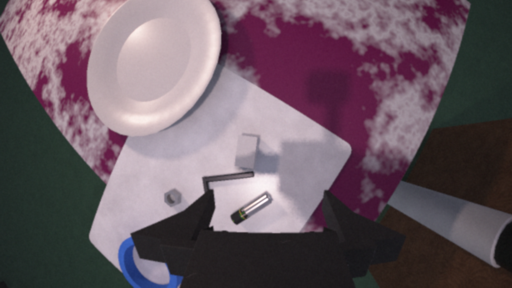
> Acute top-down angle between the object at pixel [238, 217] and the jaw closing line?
35 degrees
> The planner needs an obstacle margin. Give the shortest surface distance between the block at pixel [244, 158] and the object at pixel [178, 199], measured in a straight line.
8.3 centimetres
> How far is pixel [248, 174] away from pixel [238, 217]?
5.0 centimetres
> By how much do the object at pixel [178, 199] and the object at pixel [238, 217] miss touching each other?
6.8 centimetres
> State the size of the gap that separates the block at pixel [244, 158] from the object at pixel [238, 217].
3.0 centimetres
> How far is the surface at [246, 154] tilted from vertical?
90 degrees
